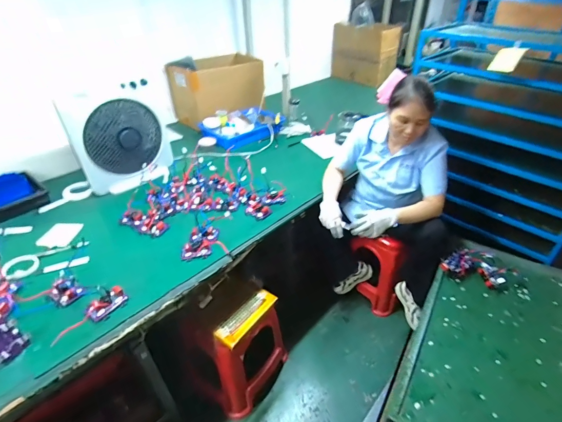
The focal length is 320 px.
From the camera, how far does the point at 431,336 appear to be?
988 millimetres

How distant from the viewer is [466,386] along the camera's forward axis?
33.83 inches

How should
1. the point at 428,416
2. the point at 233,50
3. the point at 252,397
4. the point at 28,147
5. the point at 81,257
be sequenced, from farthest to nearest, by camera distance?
the point at 233,50 → the point at 28,147 → the point at 252,397 → the point at 81,257 → the point at 428,416

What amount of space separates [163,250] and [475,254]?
1.201 m

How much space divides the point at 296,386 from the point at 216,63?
2.159 m

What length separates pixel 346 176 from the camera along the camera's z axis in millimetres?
1508

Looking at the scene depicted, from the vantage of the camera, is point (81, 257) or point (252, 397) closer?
point (81, 257)

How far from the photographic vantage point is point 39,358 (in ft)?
2.876

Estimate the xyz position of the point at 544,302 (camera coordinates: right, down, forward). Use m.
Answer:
(0.966, 0.334, 1.066)

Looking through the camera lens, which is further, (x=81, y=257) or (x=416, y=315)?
(x=416, y=315)

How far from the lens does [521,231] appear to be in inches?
57.72

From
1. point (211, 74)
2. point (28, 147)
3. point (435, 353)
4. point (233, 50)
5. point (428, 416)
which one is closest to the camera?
point (428, 416)

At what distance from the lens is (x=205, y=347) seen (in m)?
1.167

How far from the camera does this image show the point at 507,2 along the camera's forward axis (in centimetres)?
201.1

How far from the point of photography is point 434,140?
3.957 feet

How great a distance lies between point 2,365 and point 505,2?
3.080 metres

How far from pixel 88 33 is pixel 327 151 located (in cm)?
148.2

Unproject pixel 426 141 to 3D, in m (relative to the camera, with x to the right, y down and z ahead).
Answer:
(0.590, -0.278, 1.228)

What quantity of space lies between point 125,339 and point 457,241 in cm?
124.7

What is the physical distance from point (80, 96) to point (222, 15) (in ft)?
4.368

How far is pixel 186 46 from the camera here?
2248 millimetres

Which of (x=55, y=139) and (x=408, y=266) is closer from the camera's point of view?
(x=408, y=266)

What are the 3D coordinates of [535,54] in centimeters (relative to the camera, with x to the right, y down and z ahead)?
(164.1, -100.6, 188.1)
